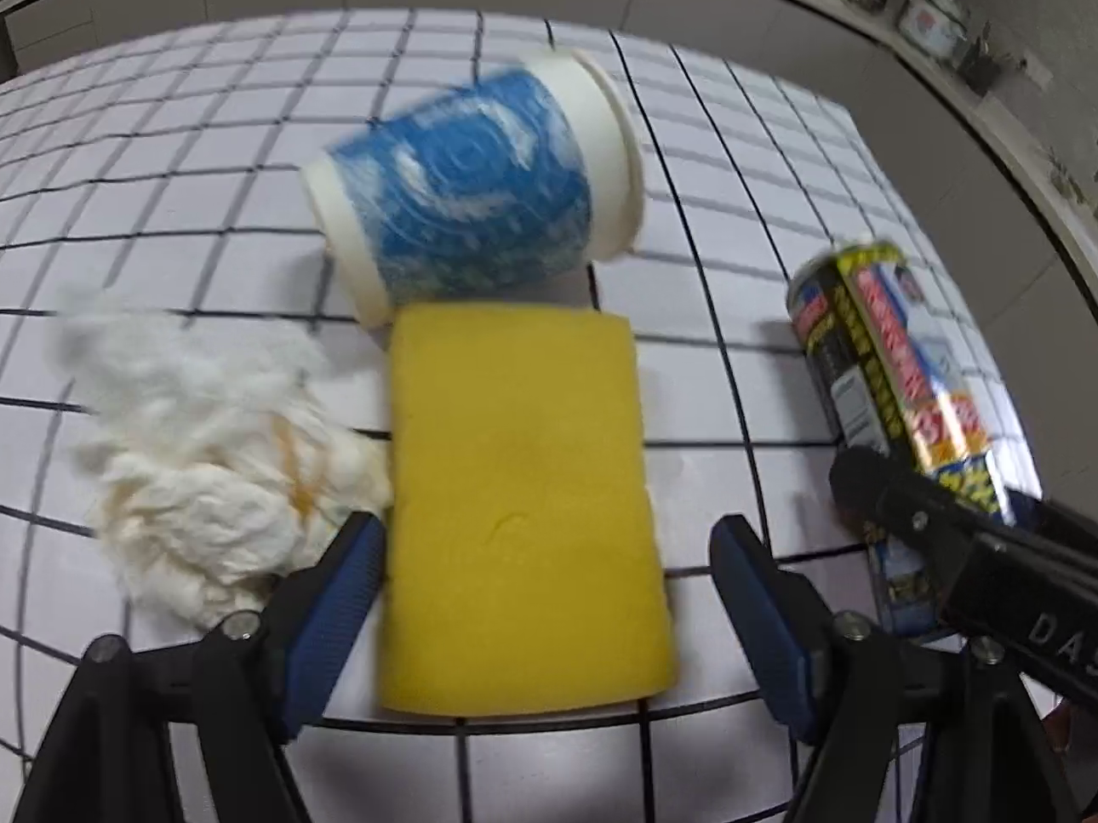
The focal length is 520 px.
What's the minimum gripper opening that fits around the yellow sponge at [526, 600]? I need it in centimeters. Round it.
6 centimeters
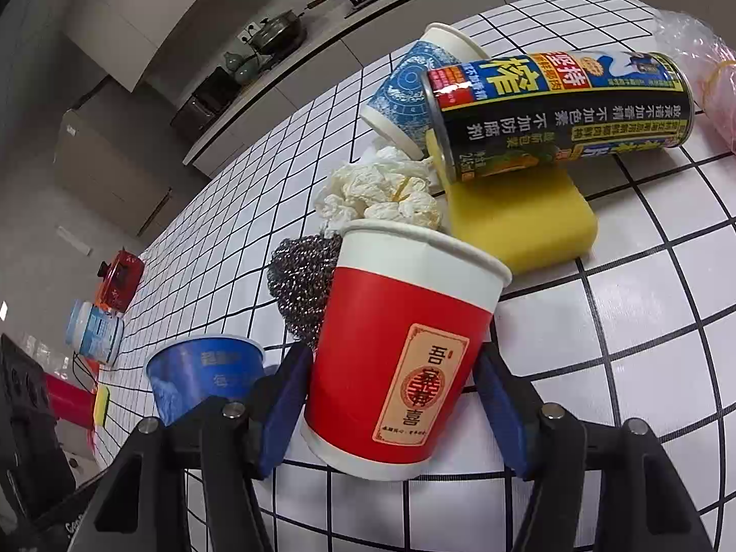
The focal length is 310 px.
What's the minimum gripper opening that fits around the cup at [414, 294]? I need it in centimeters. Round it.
5 centimeters
